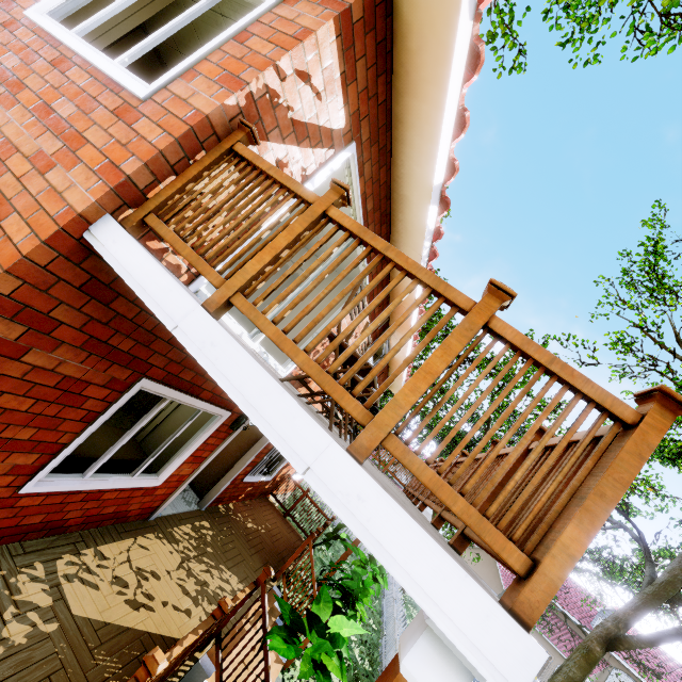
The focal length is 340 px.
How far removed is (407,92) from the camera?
320 cm

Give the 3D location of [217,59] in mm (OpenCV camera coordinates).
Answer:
(-869, -1991, 2408)

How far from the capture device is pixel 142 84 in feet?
7.95

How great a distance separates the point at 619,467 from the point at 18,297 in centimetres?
322

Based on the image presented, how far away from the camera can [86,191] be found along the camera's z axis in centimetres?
208

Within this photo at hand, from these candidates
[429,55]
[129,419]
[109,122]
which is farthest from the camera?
[129,419]

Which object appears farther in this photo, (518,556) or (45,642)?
(45,642)

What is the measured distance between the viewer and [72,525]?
398 cm

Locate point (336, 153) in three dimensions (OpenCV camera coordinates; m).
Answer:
(-0.05, -1.81, 3.30)

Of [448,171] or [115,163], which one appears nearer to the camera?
[115,163]

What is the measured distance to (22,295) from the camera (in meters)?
2.08

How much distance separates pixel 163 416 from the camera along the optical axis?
5.71 metres

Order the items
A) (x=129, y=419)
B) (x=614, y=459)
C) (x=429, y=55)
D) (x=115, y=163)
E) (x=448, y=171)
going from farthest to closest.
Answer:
(x=129, y=419)
(x=448, y=171)
(x=429, y=55)
(x=115, y=163)
(x=614, y=459)

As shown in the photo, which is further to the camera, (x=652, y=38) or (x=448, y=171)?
(x=652, y=38)

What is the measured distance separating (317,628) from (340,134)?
17.1ft

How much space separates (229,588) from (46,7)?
7430 mm

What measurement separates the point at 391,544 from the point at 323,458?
0.41m

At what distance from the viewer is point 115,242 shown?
6.67 ft

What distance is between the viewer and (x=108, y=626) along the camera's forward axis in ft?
11.5

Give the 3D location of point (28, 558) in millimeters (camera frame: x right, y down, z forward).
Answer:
(-3121, 2174, 3402)

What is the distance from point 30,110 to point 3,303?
153 cm

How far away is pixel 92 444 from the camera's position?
166 inches

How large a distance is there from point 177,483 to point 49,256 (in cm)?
432
